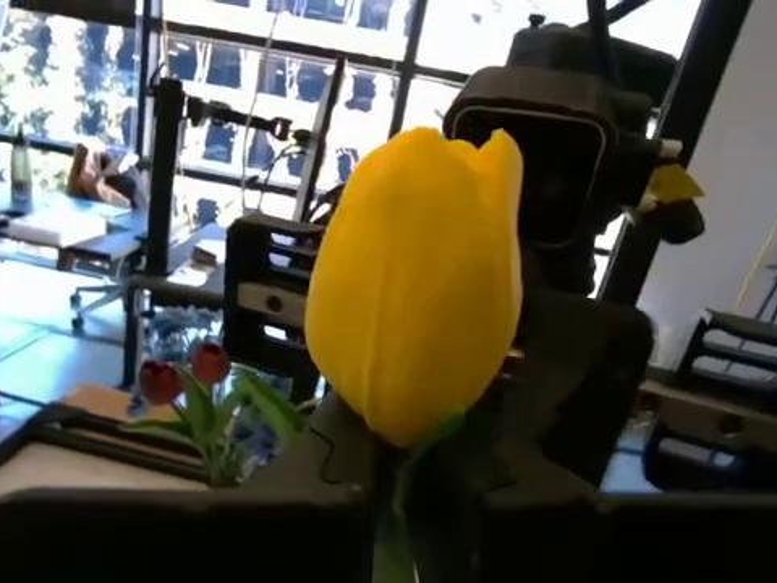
check: width of the yellow tulip at pixel (x=416, y=282) < 0.06m? Yes
Give me the longest visible dimension of the yellow tulip at pixel (x=416, y=282). Report lengths in metres. Reply in plain English. The longest side of the yellow tulip at pixel (x=416, y=282) is approximately 0.047m.
Camera-to-red tulip at pixel (x=211, y=363) range? Report lengths in metres. Reply in plain English. The red tulip at pixel (x=211, y=363) lies at roughly 0.426m from the camera.
Could you estimate how far the yellow tulip at pixel (x=416, y=282) is from the camera? Report lengths in metres. Reply in plain English. The photo places the yellow tulip at pixel (x=416, y=282) at a depth of 0.075m.
